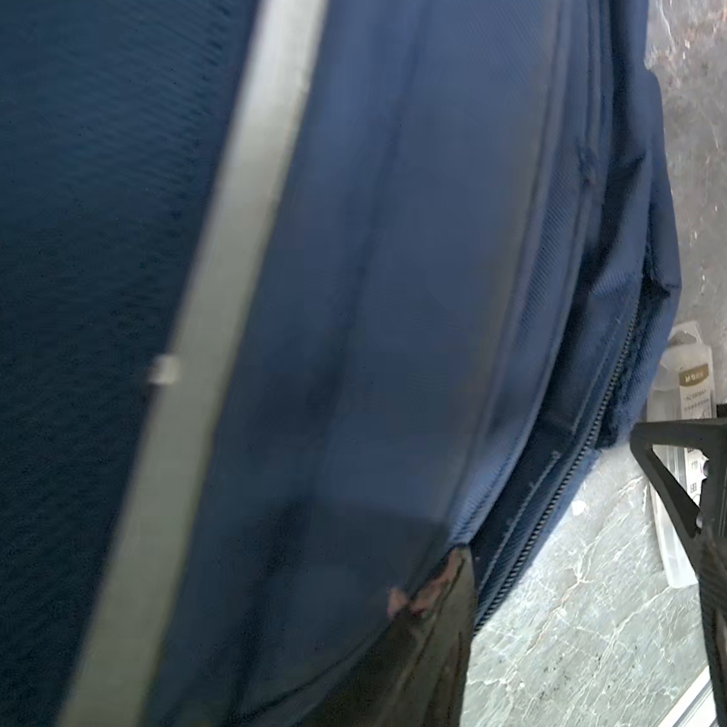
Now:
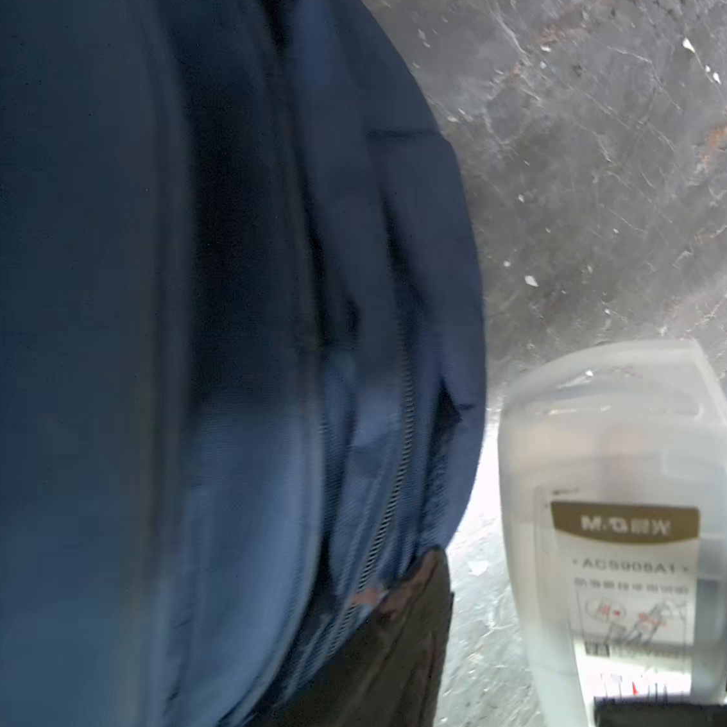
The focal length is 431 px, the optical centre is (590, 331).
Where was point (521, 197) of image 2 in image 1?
hidden
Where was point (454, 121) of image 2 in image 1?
hidden
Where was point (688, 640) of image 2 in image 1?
moved
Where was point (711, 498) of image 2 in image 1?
moved
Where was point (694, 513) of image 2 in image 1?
moved
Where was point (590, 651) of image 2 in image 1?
moved
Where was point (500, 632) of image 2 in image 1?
[586, 582]
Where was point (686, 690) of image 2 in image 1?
moved
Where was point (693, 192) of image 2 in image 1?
out of view
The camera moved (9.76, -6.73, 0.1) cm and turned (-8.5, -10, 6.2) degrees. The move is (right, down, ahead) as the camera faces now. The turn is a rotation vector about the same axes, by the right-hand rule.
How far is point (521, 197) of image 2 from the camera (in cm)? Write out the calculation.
Match in image 1: hidden, so can't triangulate
Depth ≈ 21.1 cm
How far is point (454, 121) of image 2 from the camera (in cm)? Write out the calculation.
Match in image 1: hidden, so can't triangulate
Depth ≈ 19.5 cm
